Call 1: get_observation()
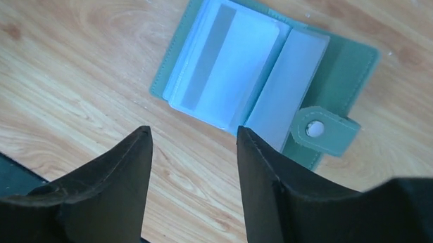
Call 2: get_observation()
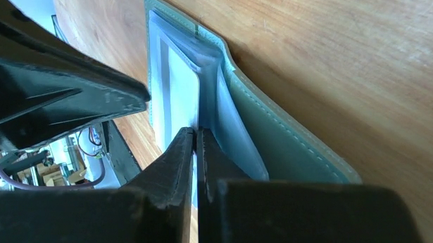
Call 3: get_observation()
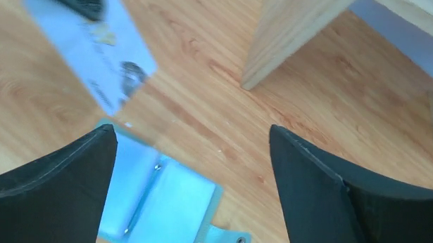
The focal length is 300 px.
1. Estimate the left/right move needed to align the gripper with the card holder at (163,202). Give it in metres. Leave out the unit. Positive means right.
-0.026
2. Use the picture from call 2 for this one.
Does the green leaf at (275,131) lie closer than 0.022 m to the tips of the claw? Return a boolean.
False
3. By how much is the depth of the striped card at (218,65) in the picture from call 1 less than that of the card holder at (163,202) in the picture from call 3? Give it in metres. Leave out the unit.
0.077
